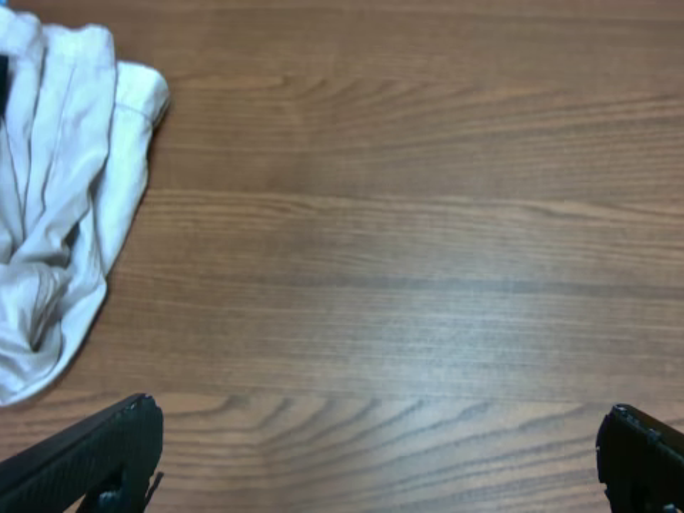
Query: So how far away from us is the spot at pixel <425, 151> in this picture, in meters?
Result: 0.396 meters
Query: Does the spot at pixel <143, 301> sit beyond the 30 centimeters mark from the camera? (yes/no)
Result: yes
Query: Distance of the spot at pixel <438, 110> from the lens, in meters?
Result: 0.412 meters
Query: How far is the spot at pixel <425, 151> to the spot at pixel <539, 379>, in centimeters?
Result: 20.7 centimeters
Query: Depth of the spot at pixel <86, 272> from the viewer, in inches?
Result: 13.4 inches
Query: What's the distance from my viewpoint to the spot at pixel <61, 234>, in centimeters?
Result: 33.2 centimeters
